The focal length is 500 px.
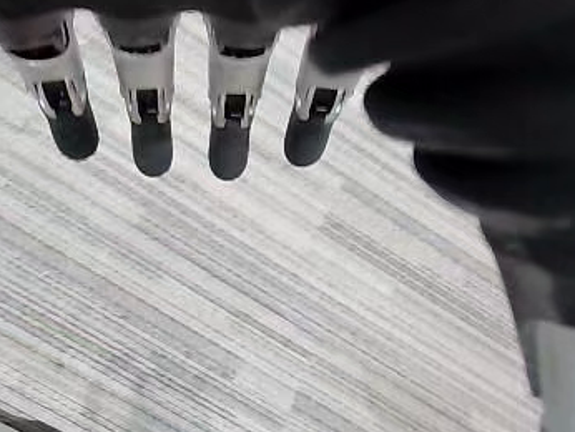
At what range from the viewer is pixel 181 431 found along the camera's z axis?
515 millimetres

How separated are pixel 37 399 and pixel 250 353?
0.778 ft

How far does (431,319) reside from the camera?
682 millimetres

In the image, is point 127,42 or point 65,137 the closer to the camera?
point 127,42

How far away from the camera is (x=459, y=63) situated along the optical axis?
6.9cm

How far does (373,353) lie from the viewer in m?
0.634

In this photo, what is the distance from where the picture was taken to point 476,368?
0.687 meters

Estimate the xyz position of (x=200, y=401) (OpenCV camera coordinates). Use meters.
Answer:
(-0.095, 0.205, 0.532)

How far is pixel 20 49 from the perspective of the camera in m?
0.109

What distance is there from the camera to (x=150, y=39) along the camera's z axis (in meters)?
0.124

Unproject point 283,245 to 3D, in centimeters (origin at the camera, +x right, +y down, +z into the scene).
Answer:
(-0.6, 3.6, 62.8)

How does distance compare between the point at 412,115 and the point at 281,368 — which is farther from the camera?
the point at 281,368

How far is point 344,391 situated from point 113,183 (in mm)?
367

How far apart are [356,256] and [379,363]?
137 mm

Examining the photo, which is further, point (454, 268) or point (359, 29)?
point (454, 268)

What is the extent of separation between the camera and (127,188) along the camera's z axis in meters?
0.570

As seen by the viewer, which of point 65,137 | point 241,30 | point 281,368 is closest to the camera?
point 241,30

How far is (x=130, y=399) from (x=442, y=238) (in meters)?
0.466

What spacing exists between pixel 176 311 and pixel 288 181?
22.1 centimetres

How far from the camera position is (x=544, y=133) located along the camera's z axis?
0.067 metres

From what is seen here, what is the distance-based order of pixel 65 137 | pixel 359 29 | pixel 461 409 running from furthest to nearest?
pixel 461 409, pixel 65 137, pixel 359 29

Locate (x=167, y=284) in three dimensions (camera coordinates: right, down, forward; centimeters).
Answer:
(-13.6, 7.7, 55.6)
